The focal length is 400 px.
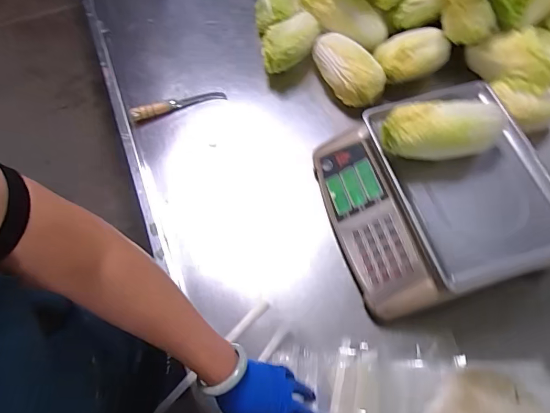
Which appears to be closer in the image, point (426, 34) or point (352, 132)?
point (352, 132)

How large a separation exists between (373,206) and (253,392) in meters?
0.326

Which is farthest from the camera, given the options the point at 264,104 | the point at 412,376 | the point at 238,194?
the point at 264,104

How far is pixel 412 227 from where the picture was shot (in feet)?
1.984

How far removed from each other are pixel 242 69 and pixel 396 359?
649mm

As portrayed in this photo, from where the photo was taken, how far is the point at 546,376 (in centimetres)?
56.2

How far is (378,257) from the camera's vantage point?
617mm

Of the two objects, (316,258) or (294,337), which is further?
(316,258)

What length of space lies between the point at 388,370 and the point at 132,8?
1.086m

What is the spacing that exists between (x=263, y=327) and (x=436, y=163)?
1.206 ft

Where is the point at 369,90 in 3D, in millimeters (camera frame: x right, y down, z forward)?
(173, -212, 726)

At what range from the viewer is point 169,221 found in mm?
709

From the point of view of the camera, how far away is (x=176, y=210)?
0.720 m

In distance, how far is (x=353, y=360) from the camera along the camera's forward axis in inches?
22.88

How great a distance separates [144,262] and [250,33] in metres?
0.653

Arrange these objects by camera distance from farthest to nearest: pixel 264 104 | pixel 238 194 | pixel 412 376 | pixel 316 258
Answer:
pixel 264 104 > pixel 238 194 > pixel 316 258 > pixel 412 376

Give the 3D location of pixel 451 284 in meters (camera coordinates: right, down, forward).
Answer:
(0.236, 0.105, 0.529)

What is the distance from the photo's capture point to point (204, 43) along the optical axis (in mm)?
918

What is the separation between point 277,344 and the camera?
598 mm

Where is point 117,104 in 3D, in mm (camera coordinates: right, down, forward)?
(-313, -202, 784)

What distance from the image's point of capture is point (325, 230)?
68.4cm

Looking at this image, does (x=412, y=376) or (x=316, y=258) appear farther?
(x=316, y=258)

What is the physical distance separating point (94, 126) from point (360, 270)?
163.8 cm
